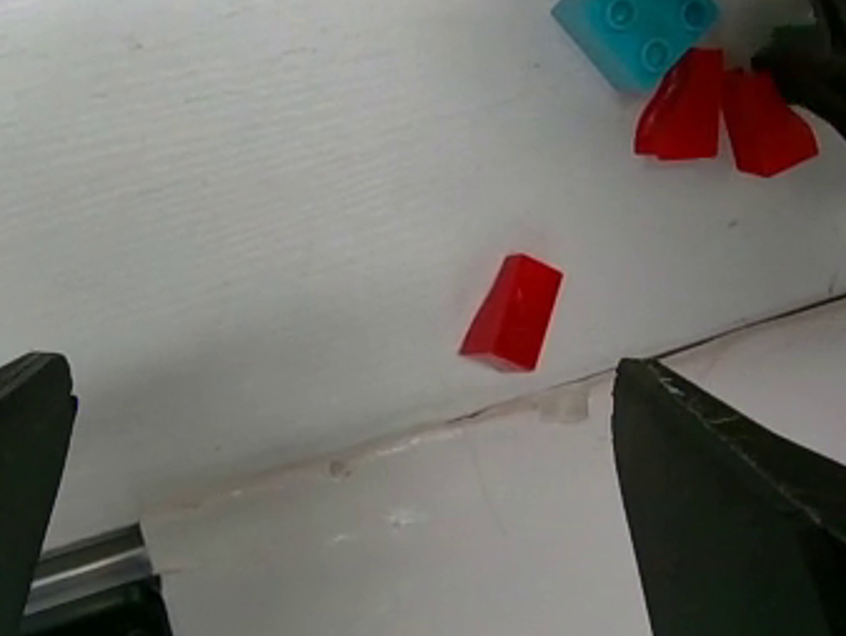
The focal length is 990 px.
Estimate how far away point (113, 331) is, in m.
0.274
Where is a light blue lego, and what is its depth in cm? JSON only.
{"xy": [637, 8], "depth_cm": 26.7}
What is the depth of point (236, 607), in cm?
30.2
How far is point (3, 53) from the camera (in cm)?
25.0
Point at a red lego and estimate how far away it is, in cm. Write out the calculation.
Position in the image: (509, 326)
Edges: (494, 367), (536, 262)
Size in pixels = sqrt((536 - 494)^2 + (367 - 262)^2) = 113 px
Real size: about 3.3 cm
Distance from the camera = focal length * real size / size in pixels = 990 * 3.3 / 113 = 28.9 cm
